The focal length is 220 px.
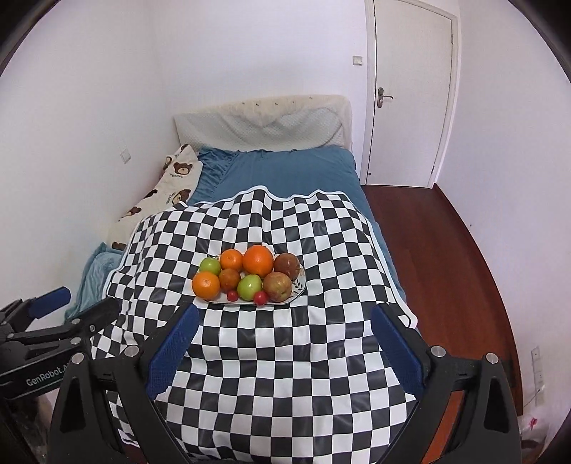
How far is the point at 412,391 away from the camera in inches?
2.42

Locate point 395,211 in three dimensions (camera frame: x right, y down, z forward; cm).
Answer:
(100.6, -27.3, 178.4)

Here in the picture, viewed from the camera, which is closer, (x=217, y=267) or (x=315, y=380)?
(x=315, y=380)

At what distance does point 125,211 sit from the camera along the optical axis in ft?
3.942

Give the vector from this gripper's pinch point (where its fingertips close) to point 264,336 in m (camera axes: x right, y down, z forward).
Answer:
(-0.041, 0.159, 0.299)

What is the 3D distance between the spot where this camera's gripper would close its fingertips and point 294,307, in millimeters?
350

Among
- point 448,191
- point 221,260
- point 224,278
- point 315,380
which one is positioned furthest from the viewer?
point 448,191

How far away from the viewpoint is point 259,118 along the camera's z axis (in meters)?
1.621

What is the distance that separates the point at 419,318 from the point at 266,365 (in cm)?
113.7

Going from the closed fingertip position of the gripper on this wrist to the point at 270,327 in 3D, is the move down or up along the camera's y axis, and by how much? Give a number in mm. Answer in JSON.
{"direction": "down", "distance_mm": 143}

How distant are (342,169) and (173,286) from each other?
1.357 metres

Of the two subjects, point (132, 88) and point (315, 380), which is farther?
point (132, 88)

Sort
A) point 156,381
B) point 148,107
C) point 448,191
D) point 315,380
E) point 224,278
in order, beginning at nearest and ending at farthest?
point 156,381
point 315,380
point 224,278
point 148,107
point 448,191

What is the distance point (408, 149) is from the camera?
1771 millimetres

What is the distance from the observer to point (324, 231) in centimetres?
59.6

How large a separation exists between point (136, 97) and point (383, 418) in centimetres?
205.7

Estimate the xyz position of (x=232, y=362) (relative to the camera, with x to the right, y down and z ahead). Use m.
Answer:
(-0.113, 0.267, 0.430)

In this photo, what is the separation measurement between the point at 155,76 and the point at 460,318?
9.655 feet

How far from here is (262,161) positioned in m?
1.642

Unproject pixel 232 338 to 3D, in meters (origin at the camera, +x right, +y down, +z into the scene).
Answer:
(-0.106, 0.202, 0.424)

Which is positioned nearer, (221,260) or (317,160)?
(221,260)

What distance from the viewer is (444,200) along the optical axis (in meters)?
1.859

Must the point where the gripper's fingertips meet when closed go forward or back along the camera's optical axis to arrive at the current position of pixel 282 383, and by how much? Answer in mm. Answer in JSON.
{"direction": "forward", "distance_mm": 260}

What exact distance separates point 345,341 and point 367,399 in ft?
0.461

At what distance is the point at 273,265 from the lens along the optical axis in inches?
20.88

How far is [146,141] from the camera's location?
1.337 meters

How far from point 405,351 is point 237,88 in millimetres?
1979
